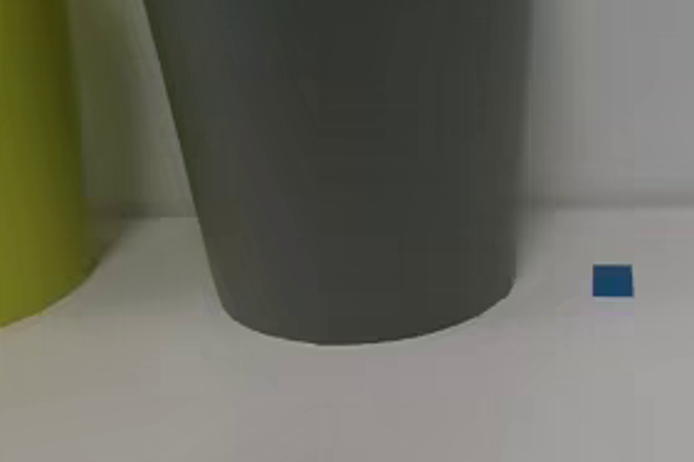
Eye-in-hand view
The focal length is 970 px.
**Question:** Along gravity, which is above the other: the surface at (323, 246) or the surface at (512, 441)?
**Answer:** the surface at (323, 246)

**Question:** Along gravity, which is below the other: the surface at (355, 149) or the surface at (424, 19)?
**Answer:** the surface at (355, 149)

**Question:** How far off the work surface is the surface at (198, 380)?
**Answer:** 0.0 cm

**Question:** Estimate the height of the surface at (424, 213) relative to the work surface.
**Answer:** 6.1 cm

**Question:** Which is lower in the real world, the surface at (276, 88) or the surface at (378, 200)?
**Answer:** the surface at (378, 200)

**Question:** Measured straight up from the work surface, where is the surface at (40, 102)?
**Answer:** 11.0 cm

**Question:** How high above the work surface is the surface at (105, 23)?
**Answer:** 12.9 cm

